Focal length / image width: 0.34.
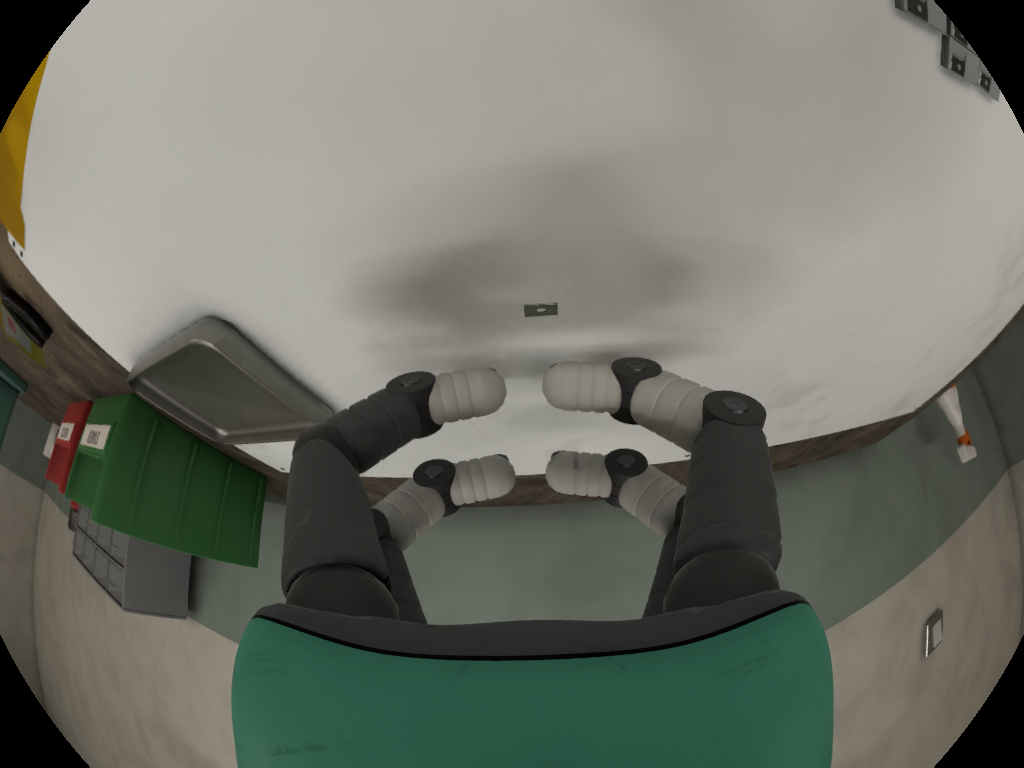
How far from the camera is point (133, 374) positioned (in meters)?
0.13

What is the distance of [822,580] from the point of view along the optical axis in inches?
13.05

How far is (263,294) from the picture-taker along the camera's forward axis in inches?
4.38

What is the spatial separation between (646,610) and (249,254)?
16.9 cm

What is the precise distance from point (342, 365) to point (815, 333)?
0.833 ft

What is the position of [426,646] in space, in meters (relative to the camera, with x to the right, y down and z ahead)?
(-0.009, 0.028, 0.029)

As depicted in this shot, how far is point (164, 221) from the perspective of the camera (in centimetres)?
7.0

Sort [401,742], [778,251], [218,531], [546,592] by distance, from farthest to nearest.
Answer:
[546,592] > [218,531] > [778,251] > [401,742]

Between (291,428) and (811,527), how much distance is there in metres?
0.71

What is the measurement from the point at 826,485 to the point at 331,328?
727 millimetres

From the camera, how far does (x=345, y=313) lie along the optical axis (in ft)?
0.41

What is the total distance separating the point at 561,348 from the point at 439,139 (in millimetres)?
101

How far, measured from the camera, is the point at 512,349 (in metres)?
0.15

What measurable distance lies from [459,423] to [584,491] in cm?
11.5

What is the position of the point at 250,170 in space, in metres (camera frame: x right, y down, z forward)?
(-0.078, -0.064, 0.067)

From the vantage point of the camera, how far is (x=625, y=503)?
0.357 feet

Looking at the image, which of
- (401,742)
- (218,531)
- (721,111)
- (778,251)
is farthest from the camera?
(218,531)

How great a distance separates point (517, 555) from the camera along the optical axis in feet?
1.43

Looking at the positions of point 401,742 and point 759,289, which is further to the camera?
point 759,289

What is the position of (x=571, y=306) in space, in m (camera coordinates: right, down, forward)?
(0.023, -0.030, 0.128)

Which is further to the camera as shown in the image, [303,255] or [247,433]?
[247,433]

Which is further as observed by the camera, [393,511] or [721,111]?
[393,511]

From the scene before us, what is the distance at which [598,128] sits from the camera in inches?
2.72
